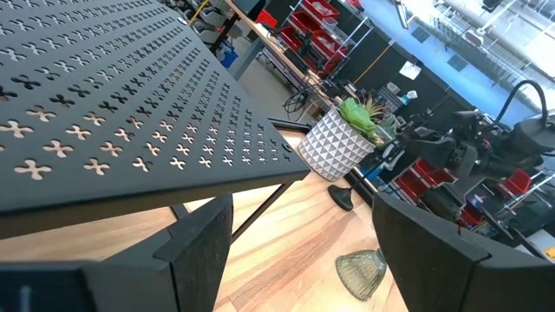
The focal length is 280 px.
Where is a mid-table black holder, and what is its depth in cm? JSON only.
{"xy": [137, 133], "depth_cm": 11.3}
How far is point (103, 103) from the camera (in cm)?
11.3
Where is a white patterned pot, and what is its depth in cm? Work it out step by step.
Location: (334, 147)
Edge pixels: (314, 169), (353, 128)
Span in pixels = sqrt((353 - 314)^2 + (169 - 128)^2) = 57 px
Actual span: about 12.2 cm
Depth = focal length * actual span / span in pixels = 280 * 12.2 / 57 = 59.9 cm
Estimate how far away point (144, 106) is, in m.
0.13
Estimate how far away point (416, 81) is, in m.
4.36
